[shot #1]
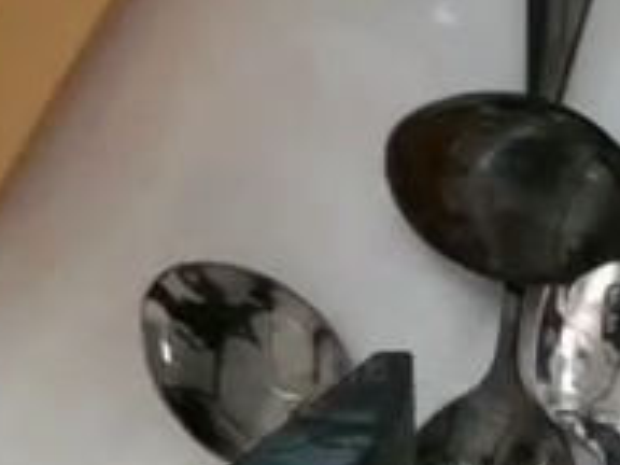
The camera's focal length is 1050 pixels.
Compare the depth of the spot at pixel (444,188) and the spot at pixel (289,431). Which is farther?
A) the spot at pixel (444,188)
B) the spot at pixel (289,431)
A)
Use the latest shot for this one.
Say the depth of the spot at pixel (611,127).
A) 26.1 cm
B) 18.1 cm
A)
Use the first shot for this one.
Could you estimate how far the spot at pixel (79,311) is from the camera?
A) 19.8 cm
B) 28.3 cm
B)
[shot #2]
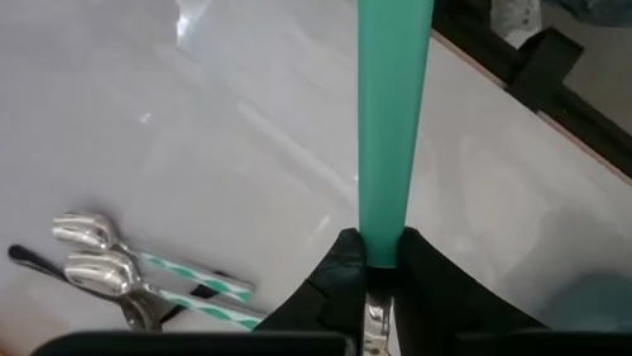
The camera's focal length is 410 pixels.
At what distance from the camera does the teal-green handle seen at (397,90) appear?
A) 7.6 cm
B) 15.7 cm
A)
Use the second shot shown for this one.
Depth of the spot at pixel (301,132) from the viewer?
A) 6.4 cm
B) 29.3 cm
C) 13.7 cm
B)
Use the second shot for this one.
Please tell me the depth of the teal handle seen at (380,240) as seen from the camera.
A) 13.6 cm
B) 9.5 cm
B)
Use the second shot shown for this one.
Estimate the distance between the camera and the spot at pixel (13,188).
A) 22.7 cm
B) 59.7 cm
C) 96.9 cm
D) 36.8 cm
D)
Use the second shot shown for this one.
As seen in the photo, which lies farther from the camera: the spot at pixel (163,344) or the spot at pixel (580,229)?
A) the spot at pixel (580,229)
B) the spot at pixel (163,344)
A)
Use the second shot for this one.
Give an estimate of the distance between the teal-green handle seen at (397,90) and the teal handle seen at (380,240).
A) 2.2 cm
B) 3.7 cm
B)
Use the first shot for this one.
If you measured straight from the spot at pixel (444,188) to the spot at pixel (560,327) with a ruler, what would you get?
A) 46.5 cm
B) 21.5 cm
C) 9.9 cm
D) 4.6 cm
D)
